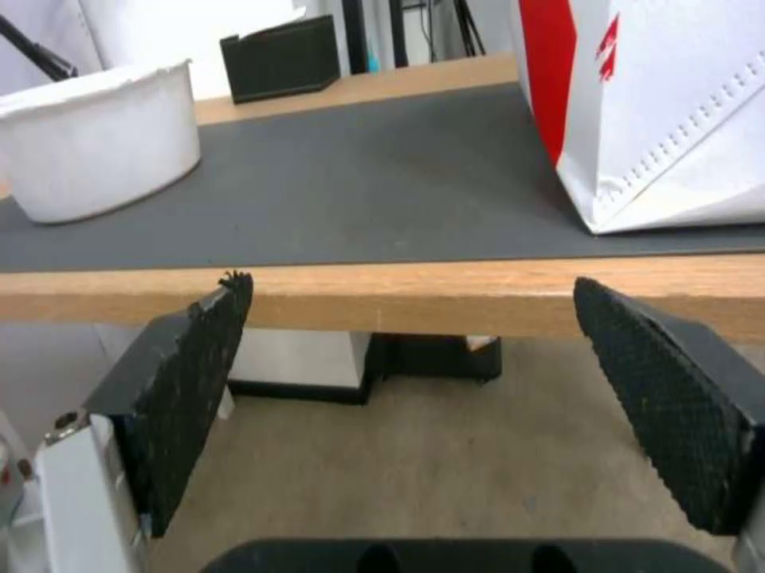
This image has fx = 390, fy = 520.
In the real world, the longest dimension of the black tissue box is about 8.6 in.
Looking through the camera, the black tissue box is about 28.9 in away.
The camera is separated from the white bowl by 15.0 in.
